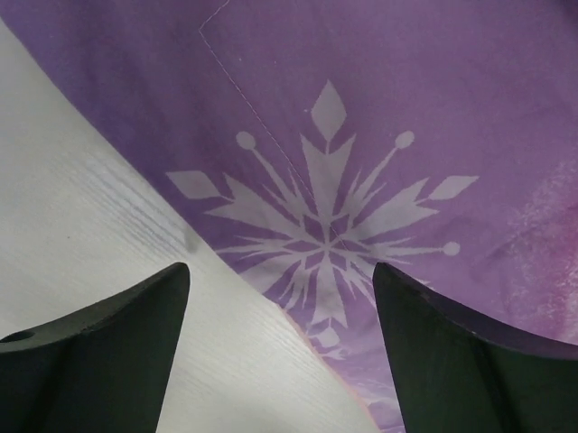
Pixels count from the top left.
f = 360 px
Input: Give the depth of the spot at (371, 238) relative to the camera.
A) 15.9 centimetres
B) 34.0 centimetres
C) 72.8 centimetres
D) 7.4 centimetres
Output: A)
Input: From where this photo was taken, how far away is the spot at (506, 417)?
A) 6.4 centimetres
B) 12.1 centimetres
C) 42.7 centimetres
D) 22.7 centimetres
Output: A)
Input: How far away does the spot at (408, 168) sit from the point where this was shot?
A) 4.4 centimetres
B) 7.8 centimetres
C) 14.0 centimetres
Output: C)
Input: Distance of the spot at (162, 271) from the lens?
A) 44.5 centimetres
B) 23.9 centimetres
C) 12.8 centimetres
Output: C)
